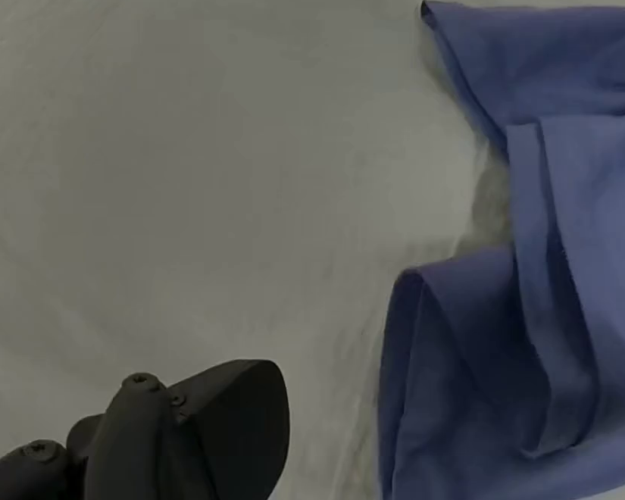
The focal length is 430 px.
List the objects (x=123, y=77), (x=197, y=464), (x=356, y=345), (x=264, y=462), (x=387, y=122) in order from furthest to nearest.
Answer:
(x=123, y=77) → (x=387, y=122) → (x=356, y=345) → (x=264, y=462) → (x=197, y=464)

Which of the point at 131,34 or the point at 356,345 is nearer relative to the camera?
the point at 356,345

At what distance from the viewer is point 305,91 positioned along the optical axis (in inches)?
7.64

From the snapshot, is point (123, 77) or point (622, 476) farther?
point (123, 77)

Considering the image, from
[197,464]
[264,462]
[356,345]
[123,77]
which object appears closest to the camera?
[197,464]

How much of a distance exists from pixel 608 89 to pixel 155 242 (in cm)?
21.5

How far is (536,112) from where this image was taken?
15.9cm

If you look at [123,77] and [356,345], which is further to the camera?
[123,77]

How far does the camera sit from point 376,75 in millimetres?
190

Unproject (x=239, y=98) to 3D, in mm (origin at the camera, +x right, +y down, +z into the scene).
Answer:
(-38, -70, 200)

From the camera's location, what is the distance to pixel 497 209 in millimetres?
157

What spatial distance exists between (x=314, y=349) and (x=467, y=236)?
0.071 metres

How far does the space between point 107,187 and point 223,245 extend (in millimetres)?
73

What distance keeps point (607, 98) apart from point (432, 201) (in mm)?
98

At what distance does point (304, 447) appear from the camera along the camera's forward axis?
0.144 m

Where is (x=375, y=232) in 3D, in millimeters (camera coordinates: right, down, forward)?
(24, -7, 164)

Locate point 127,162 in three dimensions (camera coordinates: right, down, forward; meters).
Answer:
(-0.092, -0.037, 0.200)

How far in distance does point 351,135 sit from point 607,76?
123 millimetres

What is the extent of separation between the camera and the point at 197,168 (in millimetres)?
190

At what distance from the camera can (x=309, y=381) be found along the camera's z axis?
150mm

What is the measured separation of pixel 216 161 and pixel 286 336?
0.082 m

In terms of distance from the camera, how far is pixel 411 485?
12.7cm

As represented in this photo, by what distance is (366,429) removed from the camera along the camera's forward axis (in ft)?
0.463
